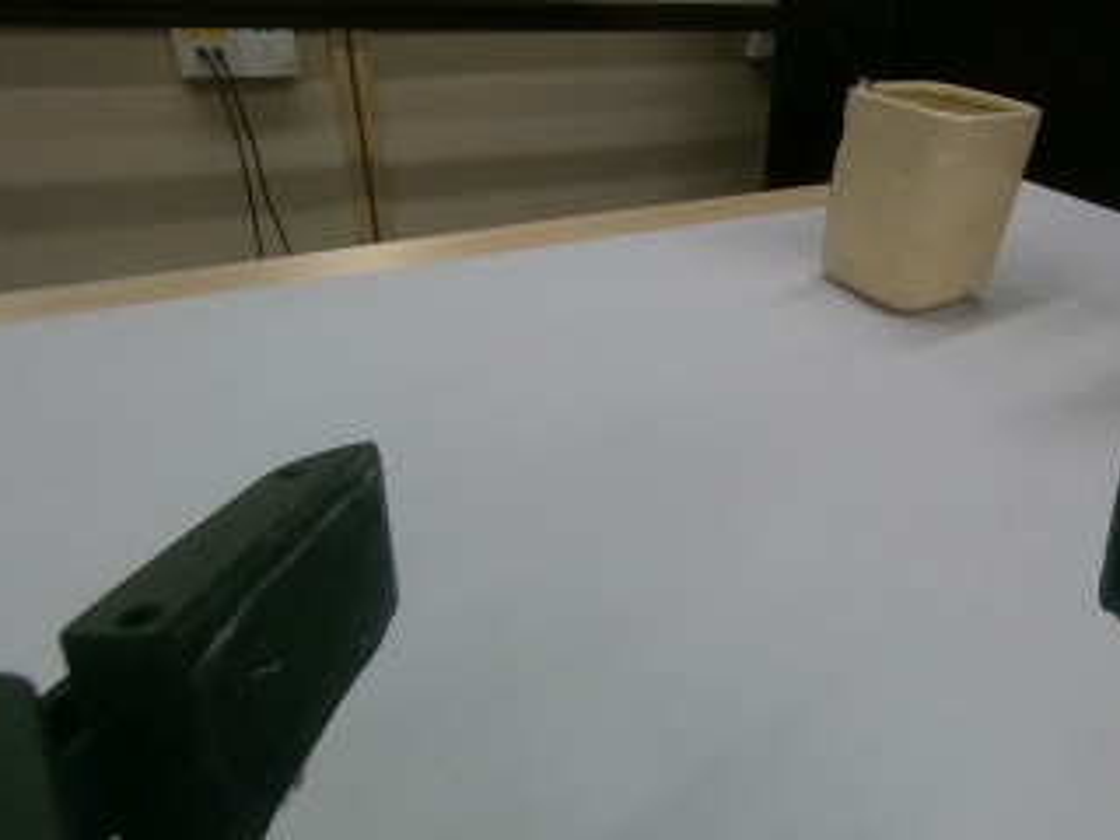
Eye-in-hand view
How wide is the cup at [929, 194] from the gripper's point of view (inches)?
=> 3.9in
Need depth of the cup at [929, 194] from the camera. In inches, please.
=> 15.2in
